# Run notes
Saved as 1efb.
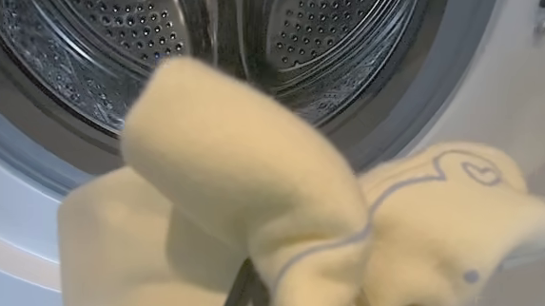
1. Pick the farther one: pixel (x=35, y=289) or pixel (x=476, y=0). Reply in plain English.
pixel (x=35, y=289)
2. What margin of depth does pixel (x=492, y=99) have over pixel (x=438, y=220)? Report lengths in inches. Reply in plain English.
Estimated 7.8 inches.
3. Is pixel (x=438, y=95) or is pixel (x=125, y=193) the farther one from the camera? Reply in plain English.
Pixel (x=438, y=95) is deeper.
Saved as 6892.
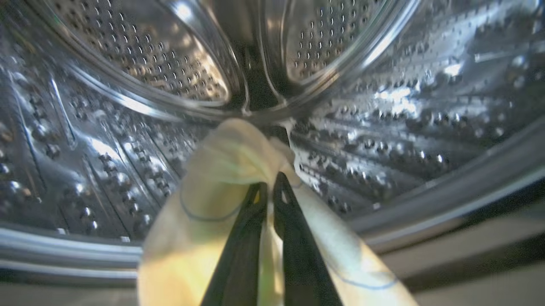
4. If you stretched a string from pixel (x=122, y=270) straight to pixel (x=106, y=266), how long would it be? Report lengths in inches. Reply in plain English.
I'd say 0.4 inches.
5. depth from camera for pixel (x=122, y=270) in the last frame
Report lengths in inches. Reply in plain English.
About 5.1 inches from the camera.
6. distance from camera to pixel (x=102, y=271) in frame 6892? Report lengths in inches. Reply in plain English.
It's about 4.9 inches away.
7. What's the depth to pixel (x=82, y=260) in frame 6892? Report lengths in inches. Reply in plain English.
Estimated at 4.9 inches.
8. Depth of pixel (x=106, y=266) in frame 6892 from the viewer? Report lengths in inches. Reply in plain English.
5.0 inches.
